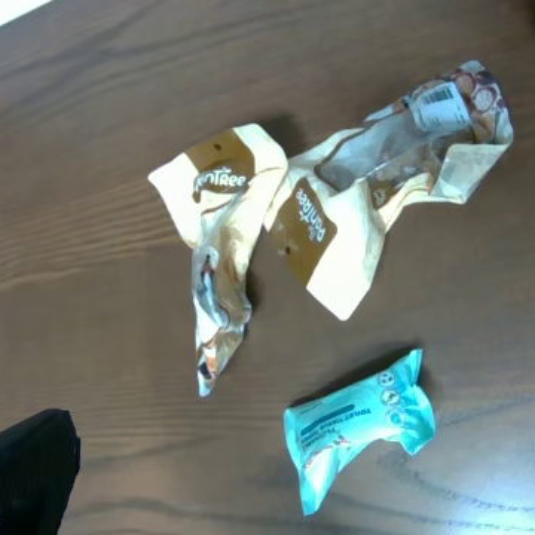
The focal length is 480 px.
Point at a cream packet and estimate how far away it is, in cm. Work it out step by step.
Position in the image: (418, 156)
Endpoints: (291, 266), (486, 73)
Apparent span = sqrt((486 - 291)^2 + (266 - 73)^2) = 274 px
Real span ≈ 21.8 cm
Distance from the camera = focal length * real span / apparent span = 480 * 21.8 / 274 = 38.2 cm
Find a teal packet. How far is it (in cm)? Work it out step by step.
Position in the image: (379, 409)
Endpoints: (294, 463), (429, 401)
Apparent span = sqrt((429 - 294)^2 + (463 - 401)^2) = 149 px
Real span ≈ 11.0 cm
Distance from the camera = focal length * real span / apparent span = 480 * 11.0 / 149 = 35.4 cm
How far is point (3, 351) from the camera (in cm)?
53.2
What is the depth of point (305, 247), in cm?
39.1
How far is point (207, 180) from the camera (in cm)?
42.4
